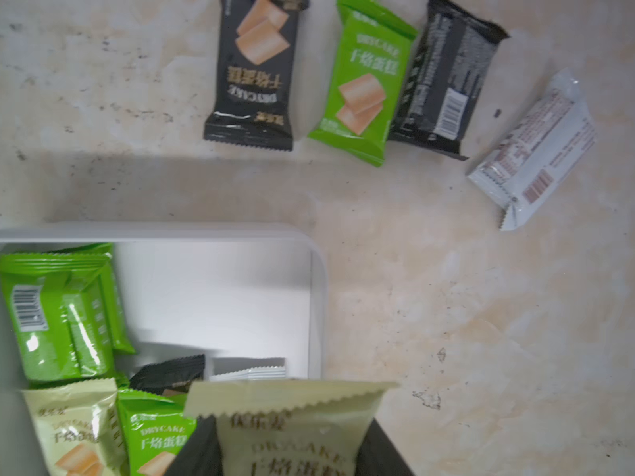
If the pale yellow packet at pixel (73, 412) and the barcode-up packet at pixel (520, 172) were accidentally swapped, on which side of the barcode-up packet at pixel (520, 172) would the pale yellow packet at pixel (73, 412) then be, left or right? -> Right.
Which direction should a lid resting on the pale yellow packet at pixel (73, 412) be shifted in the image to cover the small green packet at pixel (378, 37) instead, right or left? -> Right.
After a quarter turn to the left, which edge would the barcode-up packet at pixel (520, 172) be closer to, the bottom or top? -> Top.
